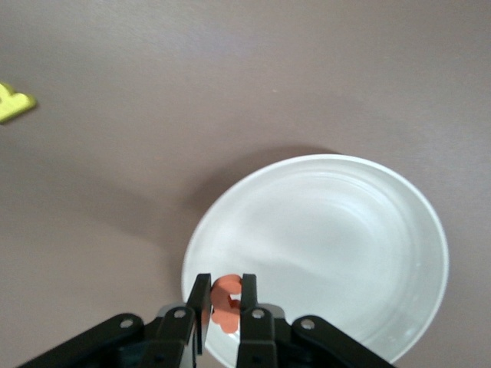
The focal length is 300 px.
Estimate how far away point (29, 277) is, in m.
0.240
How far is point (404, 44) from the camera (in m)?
0.207
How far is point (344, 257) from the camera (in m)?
0.239
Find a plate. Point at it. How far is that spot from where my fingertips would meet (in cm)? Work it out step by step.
Where the fingertips would meet: at (227, 293), depth ≈ 16.4 cm
Plate: at (341, 241), depth ≈ 23.4 cm
Forward = object depth − fingertip depth = 23.4 − 16.4 = 7.0 cm
Right of the fingertips ≈ 8.5 cm
Down from the fingertips ≈ -1.5 cm
Total distance = √(forward² + right² + down²) = √(7.0² + 8.5² + (-1.5)²) = 11.1 cm
